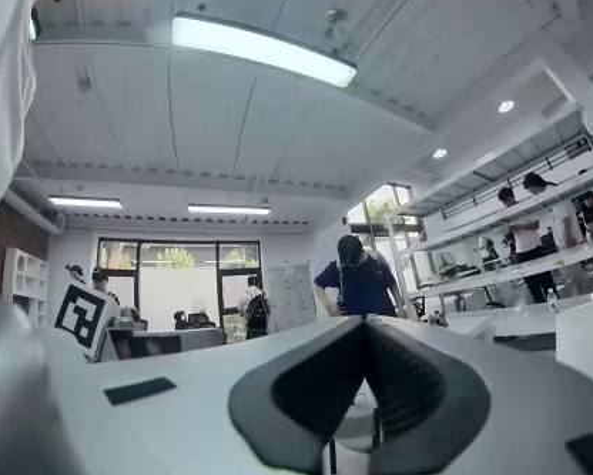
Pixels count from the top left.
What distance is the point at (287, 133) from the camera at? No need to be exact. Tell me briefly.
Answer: Measured from the camera, the point at (287, 133) is 229 cm away.
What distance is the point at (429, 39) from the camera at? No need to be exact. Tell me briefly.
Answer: Measured from the camera, the point at (429, 39) is 107 cm away.
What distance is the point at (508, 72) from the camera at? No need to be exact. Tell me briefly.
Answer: Measured from the camera, the point at (508, 72) is 98 cm away.
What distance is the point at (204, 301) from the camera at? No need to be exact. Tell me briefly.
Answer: Measured from the camera, the point at (204, 301) is 463 cm away.
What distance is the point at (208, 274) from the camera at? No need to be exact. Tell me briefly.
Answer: Measured from the camera, the point at (208, 274) is 493 cm away.
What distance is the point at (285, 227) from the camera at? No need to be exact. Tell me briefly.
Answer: Measured from the camera, the point at (285, 227) is 534 cm away.
